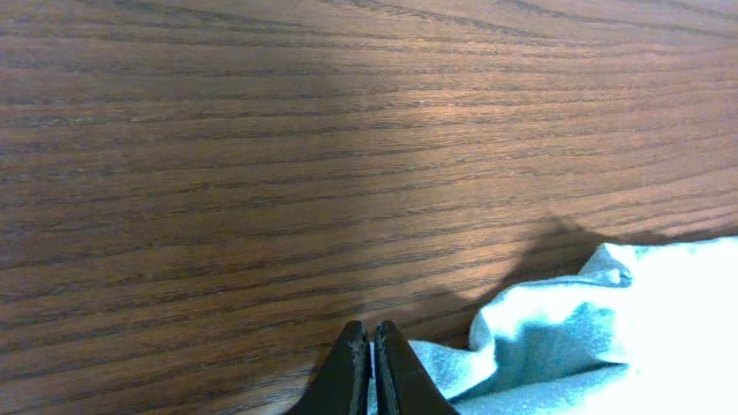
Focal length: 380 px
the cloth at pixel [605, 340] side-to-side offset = Right 3 in
